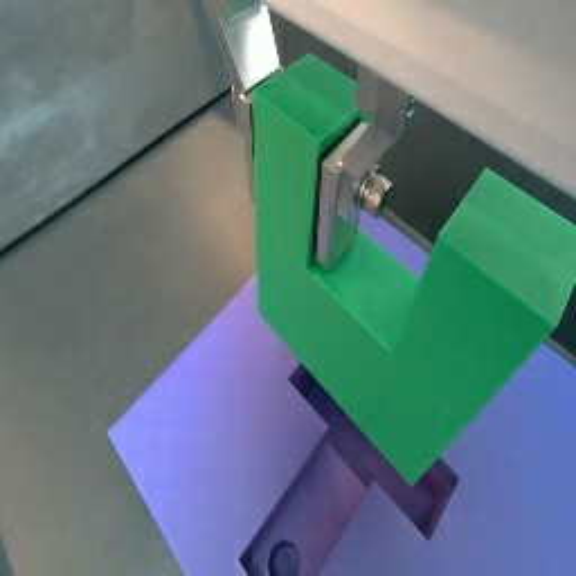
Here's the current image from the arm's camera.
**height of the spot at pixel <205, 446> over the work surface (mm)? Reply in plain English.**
It's 53 mm up.

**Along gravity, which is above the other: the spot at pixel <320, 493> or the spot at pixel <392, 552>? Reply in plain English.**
It's the spot at pixel <392, 552>.

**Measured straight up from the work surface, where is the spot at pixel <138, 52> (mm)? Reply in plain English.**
Its height is 57 mm.

